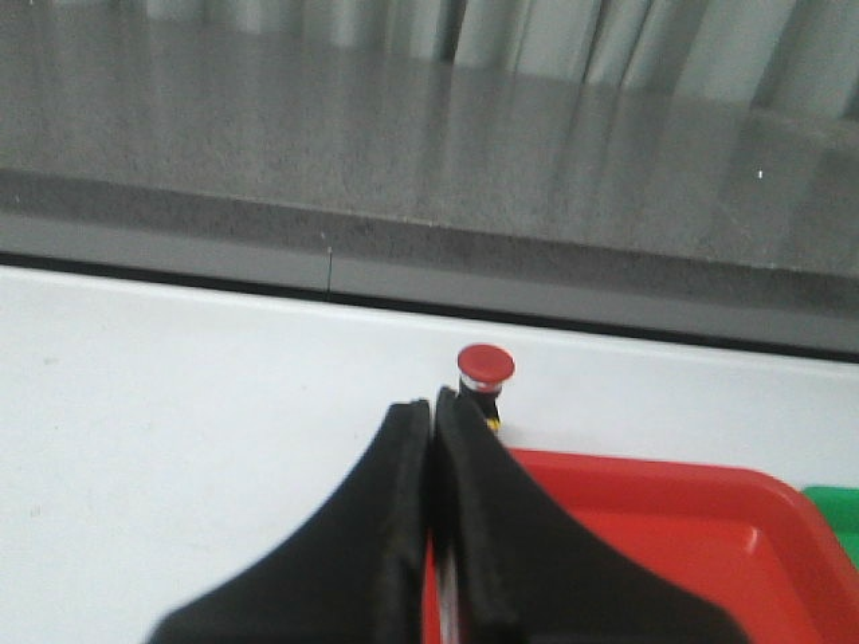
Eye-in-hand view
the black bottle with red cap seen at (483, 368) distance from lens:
429 millimetres
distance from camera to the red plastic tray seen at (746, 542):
428 millimetres
